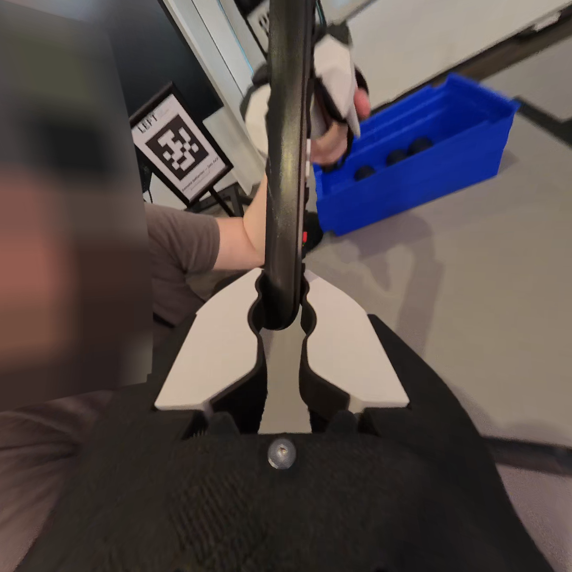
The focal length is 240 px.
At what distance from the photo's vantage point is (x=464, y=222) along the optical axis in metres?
0.36

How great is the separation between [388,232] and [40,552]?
46.5 centimetres

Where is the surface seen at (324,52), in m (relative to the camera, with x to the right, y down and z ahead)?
(0.028, -0.167, 0.171)

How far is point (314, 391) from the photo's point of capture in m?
0.07

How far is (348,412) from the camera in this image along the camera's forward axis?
61 mm

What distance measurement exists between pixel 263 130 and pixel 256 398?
171mm

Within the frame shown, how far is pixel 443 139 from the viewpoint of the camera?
0.49 meters

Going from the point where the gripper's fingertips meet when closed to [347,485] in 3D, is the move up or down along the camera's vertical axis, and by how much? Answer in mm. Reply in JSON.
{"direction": "down", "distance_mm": 44}

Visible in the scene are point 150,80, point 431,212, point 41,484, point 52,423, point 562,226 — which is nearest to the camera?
point 41,484

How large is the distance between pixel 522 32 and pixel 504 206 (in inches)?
114.02

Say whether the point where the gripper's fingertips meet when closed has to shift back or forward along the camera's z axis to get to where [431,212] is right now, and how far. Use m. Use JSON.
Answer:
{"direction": "forward", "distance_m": 0.258}

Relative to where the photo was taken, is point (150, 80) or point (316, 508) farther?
point (150, 80)

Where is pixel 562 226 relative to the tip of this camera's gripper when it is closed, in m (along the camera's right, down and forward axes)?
(0.338, -0.066, 0.147)

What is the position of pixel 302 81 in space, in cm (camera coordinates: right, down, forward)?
(0.7, -8.9, 10.4)

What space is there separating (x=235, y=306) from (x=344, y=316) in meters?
0.04

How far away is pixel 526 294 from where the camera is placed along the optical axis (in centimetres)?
27.0

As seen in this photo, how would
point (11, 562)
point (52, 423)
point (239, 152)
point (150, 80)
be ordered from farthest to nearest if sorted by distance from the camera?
1. point (239, 152)
2. point (150, 80)
3. point (52, 423)
4. point (11, 562)

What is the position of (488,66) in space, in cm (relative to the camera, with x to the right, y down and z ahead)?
(163.0, -176.9, 193.5)

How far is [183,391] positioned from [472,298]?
13.55 inches

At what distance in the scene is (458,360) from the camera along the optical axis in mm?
265

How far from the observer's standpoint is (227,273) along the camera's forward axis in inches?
35.27

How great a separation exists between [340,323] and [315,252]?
0.41 metres

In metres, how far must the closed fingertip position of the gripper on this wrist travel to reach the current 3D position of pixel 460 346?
0.25

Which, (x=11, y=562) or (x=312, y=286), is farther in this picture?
(x=11, y=562)

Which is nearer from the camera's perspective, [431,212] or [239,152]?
[431,212]

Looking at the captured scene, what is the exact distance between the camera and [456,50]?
204.6 centimetres

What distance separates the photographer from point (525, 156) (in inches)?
14.80
